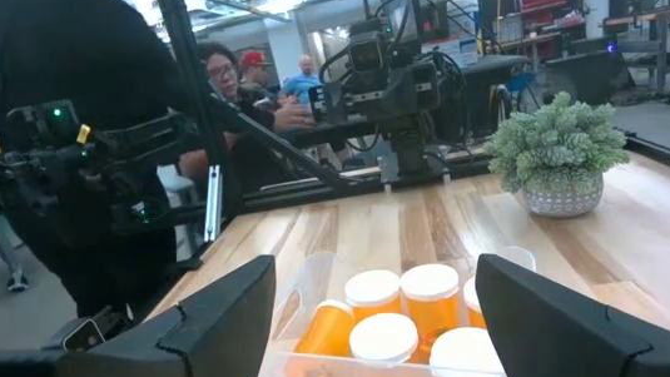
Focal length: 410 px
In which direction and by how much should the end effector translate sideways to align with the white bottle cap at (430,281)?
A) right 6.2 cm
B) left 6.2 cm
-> A)
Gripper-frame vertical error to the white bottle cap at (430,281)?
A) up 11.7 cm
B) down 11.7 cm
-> B)
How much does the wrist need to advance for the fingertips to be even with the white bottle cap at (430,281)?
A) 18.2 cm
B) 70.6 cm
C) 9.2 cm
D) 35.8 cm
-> A)
